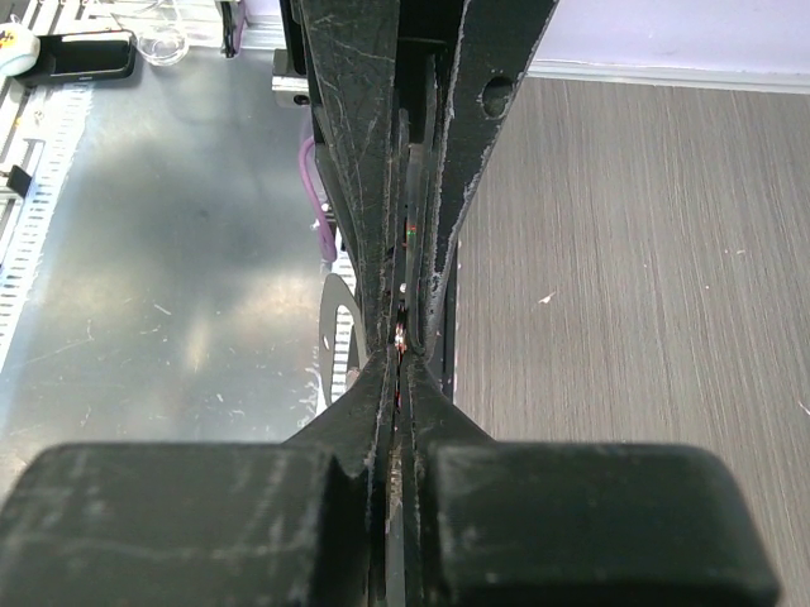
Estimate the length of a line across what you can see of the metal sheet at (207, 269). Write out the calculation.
Physical size ≈ 31.6 cm
Endpoints: (39, 269), (320, 269)
Size in the image = 320 - 39 = 281 px
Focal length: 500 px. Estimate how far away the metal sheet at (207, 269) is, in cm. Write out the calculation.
Depth = focal length × physical size / size in the image = 500 × 31.6 / 281 = 56.2 cm
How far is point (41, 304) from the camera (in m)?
0.538
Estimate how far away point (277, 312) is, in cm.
53.7
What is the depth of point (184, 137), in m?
0.612
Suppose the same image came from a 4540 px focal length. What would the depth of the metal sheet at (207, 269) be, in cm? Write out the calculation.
Depth = focal length × physical size / size in the image = 4540 × 31.6 / 281 = 510.5 cm
